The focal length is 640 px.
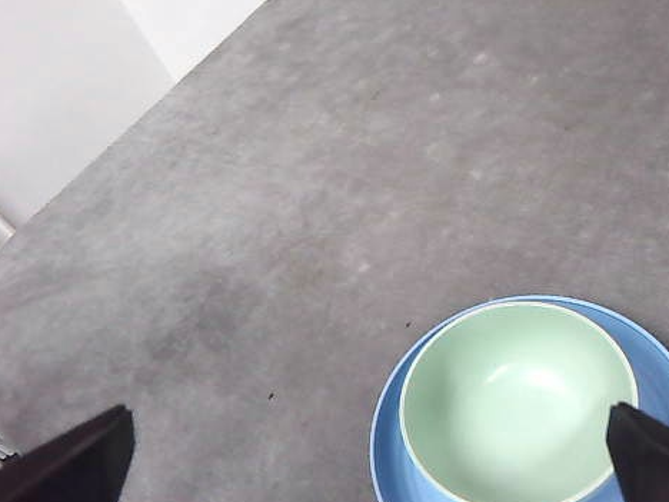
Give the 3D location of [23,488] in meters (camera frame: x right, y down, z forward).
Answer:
(-0.043, 0.033, 0.092)

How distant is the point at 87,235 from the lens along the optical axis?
751 millimetres

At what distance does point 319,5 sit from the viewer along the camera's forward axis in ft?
3.012

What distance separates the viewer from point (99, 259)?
712 millimetres

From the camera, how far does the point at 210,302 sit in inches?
23.70

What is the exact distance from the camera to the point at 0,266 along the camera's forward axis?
2.538 ft

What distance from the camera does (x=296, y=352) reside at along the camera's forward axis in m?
0.525

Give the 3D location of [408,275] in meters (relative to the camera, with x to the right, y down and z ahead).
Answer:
(0.061, 0.020, 0.534)

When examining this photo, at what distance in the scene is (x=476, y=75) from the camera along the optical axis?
677 millimetres

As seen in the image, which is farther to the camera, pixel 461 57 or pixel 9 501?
pixel 461 57

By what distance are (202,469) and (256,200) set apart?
29.0 cm

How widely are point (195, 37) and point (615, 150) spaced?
0.980 metres

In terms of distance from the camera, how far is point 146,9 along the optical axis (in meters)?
1.315

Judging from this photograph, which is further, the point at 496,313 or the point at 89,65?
the point at 89,65

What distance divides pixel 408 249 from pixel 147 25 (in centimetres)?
101.7

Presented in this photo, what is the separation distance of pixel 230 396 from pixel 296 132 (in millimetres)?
332

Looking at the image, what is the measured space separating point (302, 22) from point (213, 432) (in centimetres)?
60.9

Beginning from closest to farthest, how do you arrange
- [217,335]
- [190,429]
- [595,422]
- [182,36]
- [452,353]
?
[595,422], [452,353], [190,429], [217,335], [182,36]

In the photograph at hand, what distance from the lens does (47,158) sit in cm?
134.5

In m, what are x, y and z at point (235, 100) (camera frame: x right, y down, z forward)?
(-0.125, -0.190, 0.830)

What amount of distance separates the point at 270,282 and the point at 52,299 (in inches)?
10.27

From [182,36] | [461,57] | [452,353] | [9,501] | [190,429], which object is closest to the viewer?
[9,501]

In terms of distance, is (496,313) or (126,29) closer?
(496,313)
